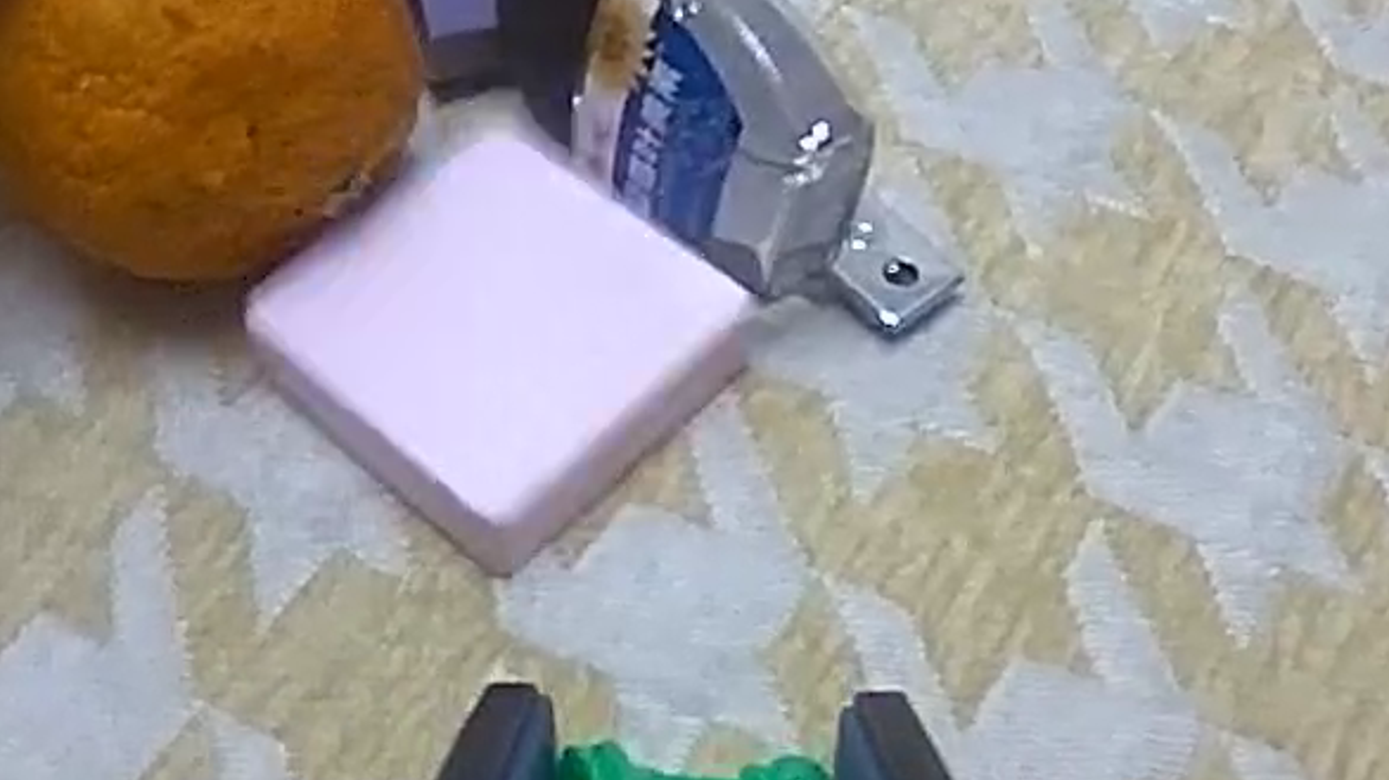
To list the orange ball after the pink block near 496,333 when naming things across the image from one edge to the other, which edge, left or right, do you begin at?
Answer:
right
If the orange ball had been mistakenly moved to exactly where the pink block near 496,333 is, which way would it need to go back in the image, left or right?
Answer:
left
